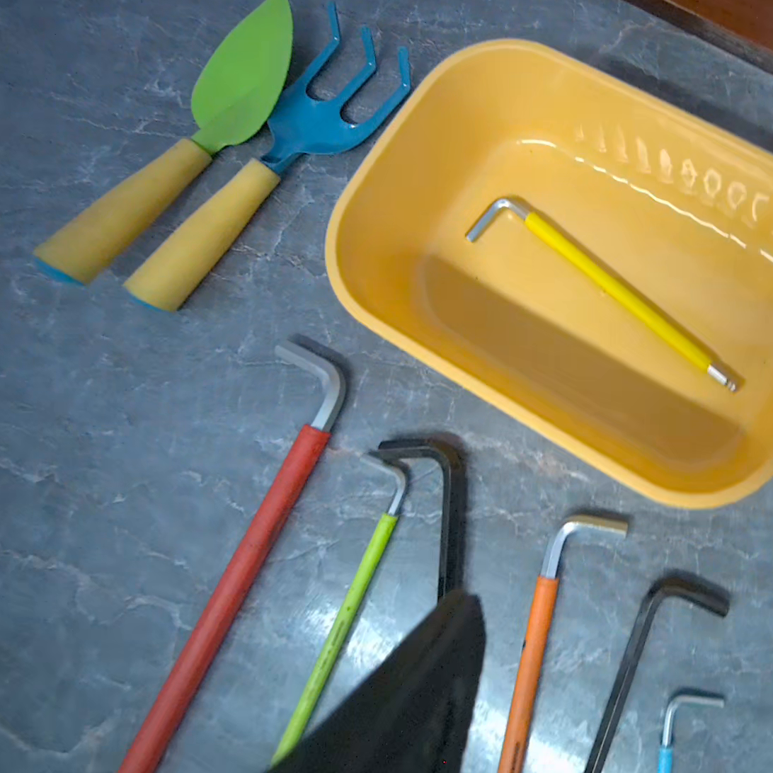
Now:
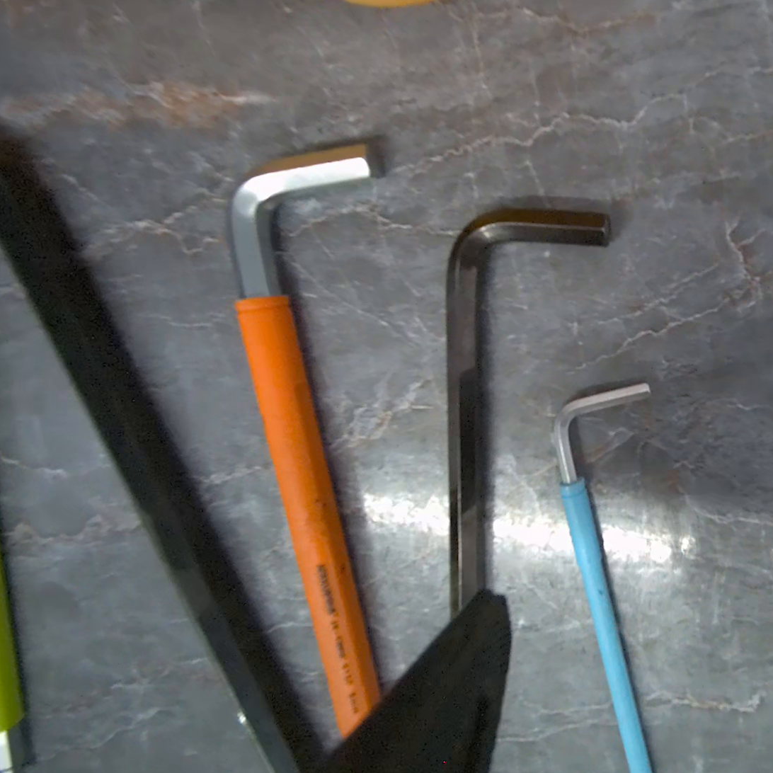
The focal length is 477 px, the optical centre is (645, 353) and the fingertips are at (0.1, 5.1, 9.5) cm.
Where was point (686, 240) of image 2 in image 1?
[763, 627]
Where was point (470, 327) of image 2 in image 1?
[641, 630]
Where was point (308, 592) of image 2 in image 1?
[503, 758]
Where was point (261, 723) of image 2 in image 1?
out of view
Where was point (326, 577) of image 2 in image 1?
[516, 751]
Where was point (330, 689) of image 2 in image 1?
out of view
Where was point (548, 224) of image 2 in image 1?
[697, 594]
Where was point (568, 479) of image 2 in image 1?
[665, 743]
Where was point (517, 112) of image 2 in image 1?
[699, 530]
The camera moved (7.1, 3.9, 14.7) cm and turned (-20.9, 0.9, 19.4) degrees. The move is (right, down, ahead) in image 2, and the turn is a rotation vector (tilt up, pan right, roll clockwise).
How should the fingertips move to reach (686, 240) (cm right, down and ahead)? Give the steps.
In image 1: (763, 627)
Lens distortion: small, but non-square pixels can throw off triangulation
Depth by eye ≈ 13.0 cm
Right of the camera ≈ 1.1 cm
Down from the camera ≈ -2.9 cm
From the fingertips = (right, down, depth) - fingertips = (1.1, -2.9, 13.0) - (0.1, 5.1, 9.5) = (1.0, -8.0, 3.5) cm
Would the fingertips close on that exact spot? no
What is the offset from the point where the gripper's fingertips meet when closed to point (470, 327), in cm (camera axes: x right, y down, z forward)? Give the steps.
In image 1: (641, 630)
Lens distortion: small
Corrected for the turn = (641, 630) rotated by (20.9, -0.9, -19.4) degrees = (688, 422)
Disparity in x = 688 - 470 = 218 px
Pixels from centre = 688 - 645 = 43 px
Depth = (focal length × move right - pixels from centre × move ahead) / disparity = (477 × 7.1 - 43 × 14.7) / 218 = (3386.7 - 632.1) / 218 = 2754.6 / 218 = 12.6 cm
Right of the camera = (x - centre x) × depth / focal length = (470 - 645) × 12.6 / 477 = -4.6 cm
Down from the camera = (y - centre y) × depth / focal length = (327 - 353) × 12.6 / 477 = -0.7 cm
From the fingertips = (right, down, depth) - fingertips = (-4.6, -0.7, 12.6) - (0.1, 5.1, 9.5) = (-4.7, -5.8, 3.1) cm
Would the fingertips close on that exact spot? no
